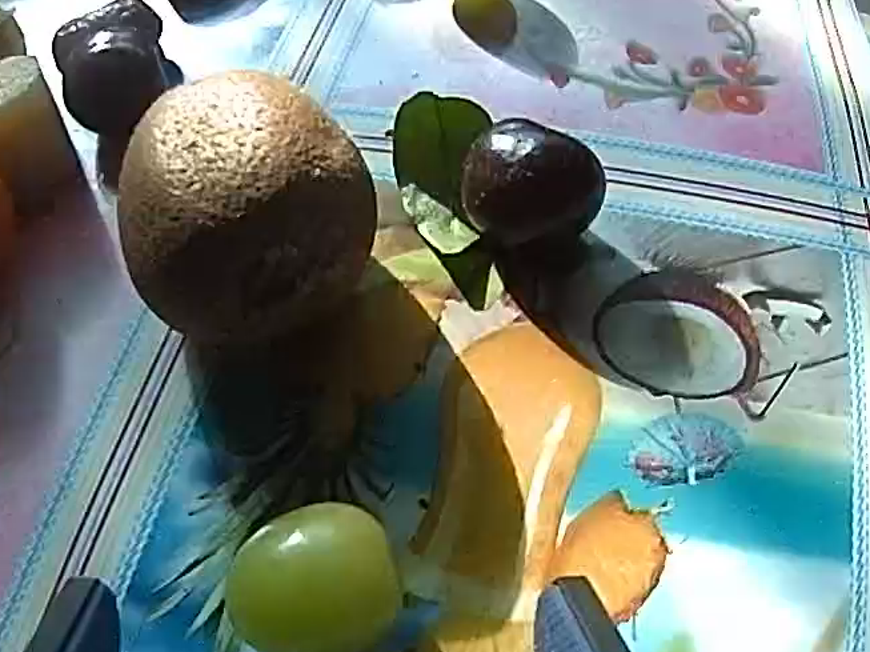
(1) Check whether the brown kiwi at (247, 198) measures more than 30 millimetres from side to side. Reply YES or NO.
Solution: YES
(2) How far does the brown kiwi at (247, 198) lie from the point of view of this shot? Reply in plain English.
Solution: In camera coordinates, the brown kiwi at (247, 198) has a depth of 128 millimetres.
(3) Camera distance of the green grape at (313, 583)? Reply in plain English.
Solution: In this image, the depth of the green grape at (313, 583) is roughly 111 millimetres.
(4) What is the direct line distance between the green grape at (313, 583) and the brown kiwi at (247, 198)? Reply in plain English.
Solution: The real-world distance between the green grape at (313, 583) and the brown kiwi at (247, 198) is approximately 60 millimetres.
